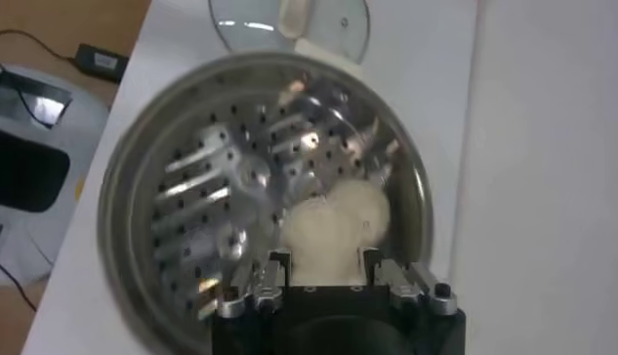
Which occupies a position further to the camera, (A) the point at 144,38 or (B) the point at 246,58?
(A) the point at 144,38

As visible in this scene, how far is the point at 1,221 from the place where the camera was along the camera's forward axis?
2.689 ft

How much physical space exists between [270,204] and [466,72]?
1.552 feet

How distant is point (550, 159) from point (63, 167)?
3.655 feet

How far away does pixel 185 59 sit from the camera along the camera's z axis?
502mm

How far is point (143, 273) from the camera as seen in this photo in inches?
11.71

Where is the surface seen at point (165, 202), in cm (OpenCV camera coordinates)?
(-14.1, 2.5, 31.8)

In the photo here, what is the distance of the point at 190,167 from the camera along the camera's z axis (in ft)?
1.082

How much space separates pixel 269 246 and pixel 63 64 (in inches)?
48.20

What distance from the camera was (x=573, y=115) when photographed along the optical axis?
1.705ft

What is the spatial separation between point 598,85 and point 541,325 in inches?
15.75

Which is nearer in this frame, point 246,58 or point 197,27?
point 246,58

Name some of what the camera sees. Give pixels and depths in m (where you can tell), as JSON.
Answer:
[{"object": "steamed baozi", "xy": [323, 239]}, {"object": "perforated tray", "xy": [201, 193], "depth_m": 0.328}]

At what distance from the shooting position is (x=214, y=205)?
330mm

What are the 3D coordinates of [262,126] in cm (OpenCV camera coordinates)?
(-5.2, -5.6, 35.7)

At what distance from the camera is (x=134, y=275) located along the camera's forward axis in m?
0.287

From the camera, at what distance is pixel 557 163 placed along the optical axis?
556 millimetres

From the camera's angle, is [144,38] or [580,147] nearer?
[144,38]
